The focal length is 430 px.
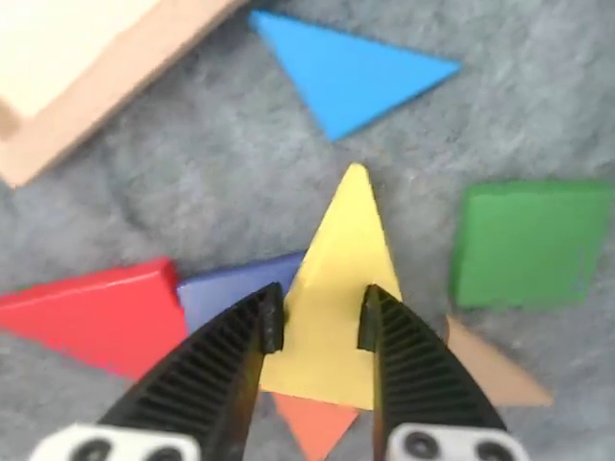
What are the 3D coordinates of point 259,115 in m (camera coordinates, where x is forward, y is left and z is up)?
(0.120, 0.016, 0.032)

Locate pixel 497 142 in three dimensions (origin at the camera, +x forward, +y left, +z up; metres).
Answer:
(0.119, -0.050, 0.024)

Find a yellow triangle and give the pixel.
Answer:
(341, 241)

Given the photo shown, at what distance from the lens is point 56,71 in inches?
4.37

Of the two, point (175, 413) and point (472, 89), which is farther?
point (472, 89)

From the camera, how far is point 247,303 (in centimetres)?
11.6

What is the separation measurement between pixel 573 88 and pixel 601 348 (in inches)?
3.53

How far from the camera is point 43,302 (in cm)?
13.9

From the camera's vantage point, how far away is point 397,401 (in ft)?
0.277

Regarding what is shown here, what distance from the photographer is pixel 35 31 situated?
107 millimetres

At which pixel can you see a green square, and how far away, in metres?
(528, 245), 0.123 metres

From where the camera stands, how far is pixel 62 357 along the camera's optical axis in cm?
16.5

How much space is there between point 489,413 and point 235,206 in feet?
0.286

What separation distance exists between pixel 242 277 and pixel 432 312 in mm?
64

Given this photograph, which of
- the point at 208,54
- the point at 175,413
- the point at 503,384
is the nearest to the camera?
the point at 175,413

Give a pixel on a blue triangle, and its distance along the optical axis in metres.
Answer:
(351, 72), 0.106 metres

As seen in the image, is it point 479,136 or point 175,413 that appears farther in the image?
point 479,136

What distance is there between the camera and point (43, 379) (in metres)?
0.171

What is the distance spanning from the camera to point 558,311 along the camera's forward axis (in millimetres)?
142

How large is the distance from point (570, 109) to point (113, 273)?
142mm
